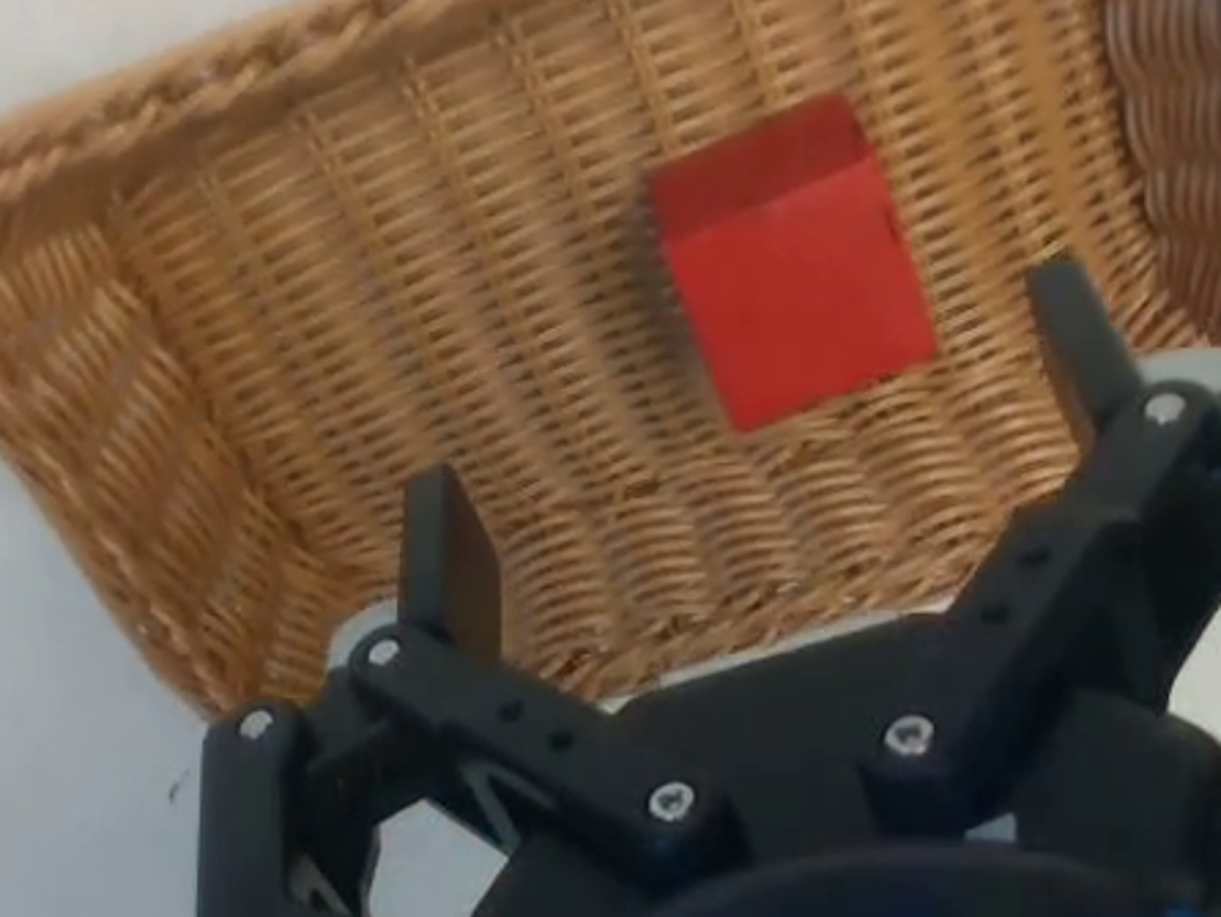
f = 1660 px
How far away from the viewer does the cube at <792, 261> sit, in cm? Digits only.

35.7

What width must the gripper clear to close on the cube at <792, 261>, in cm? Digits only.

4.8

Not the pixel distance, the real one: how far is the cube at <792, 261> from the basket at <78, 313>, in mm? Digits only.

173

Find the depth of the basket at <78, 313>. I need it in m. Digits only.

0.405

